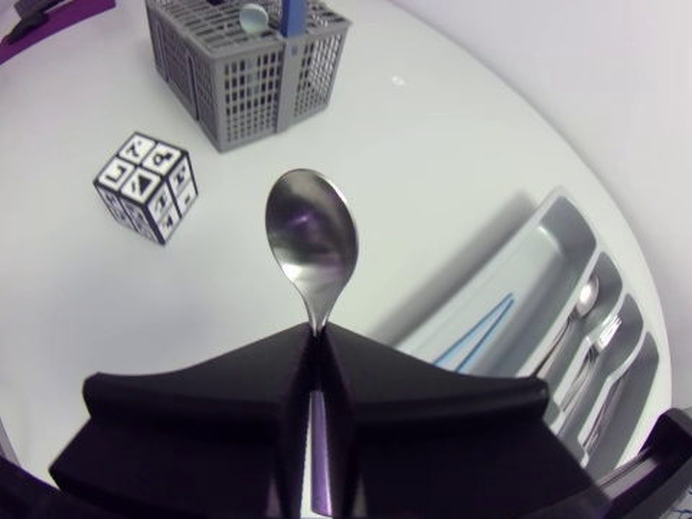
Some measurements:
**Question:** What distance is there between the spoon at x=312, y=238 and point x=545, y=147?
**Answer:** Approx. 0.528 m

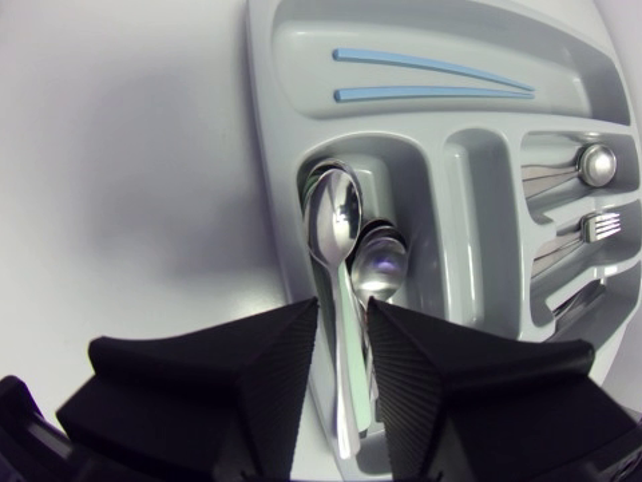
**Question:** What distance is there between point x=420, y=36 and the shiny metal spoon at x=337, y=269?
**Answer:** Approx. 0.155 m

